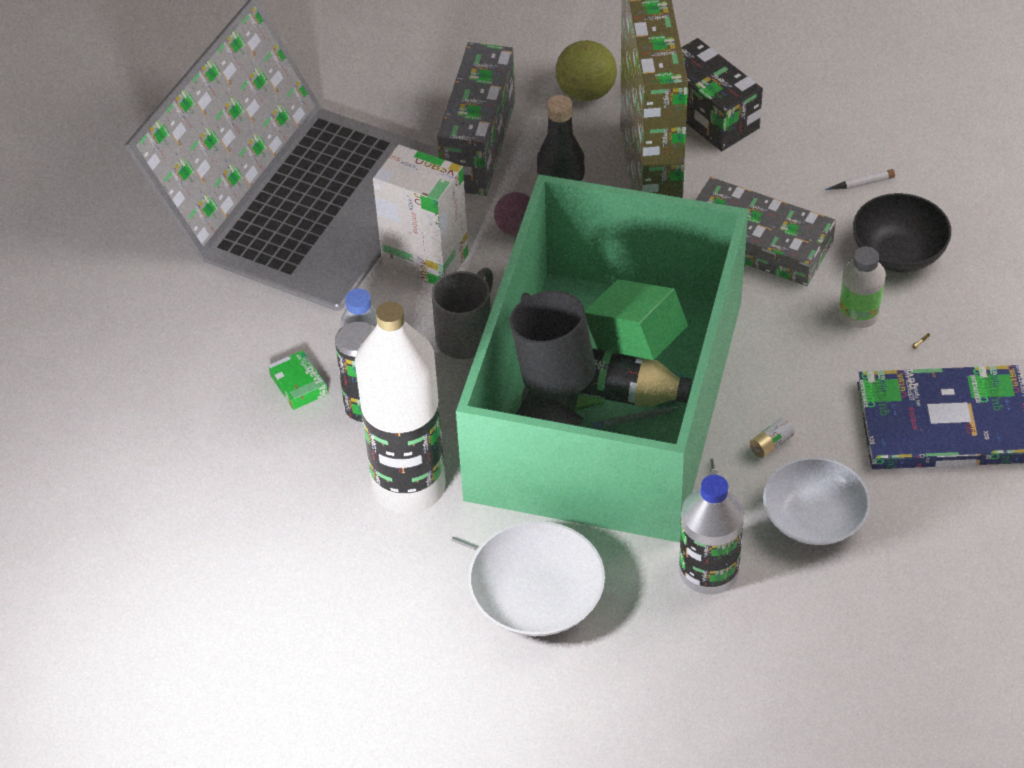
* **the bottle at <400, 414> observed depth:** 2.5 metres
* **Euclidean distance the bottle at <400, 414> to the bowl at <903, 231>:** 0.8 metres
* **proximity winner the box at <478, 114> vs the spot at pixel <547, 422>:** the spot at pixel <547, 422>
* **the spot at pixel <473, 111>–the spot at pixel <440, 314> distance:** 0.3 metres
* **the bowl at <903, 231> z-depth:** 2.9 metres
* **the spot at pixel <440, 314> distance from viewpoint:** 2.7 metres
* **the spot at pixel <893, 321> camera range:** 2.8 metres
